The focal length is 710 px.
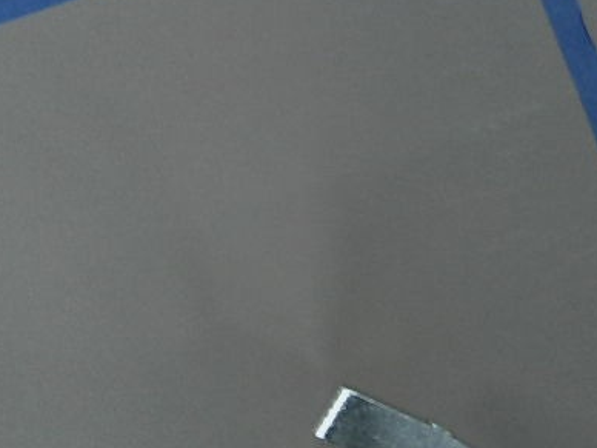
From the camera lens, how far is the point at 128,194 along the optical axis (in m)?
0.213

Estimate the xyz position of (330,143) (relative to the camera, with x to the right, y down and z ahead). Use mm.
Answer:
(9, -24, 212)

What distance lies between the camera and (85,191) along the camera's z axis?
8.39 inches

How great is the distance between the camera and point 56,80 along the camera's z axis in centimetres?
21.5

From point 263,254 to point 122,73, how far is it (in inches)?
2.72

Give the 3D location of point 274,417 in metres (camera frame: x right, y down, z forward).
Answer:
(-0.007, 0.056, 0.210)

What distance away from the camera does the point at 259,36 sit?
214 millimetres

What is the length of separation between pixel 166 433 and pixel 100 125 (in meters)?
0.093

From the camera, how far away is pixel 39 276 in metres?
0.213

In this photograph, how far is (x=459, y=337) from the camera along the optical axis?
20.9 cm

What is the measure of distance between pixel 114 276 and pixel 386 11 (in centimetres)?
11.3

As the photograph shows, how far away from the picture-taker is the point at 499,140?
0.692ft

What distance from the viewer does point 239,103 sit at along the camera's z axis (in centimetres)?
21.3

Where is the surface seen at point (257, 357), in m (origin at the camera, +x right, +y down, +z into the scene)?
(-0.012, 0.039, 0.210)

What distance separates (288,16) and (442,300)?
9.7 centimetres

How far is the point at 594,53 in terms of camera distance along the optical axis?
0.211 metres

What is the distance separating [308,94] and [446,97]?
4.1 centimetres

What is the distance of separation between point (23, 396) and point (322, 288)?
3.65 inches
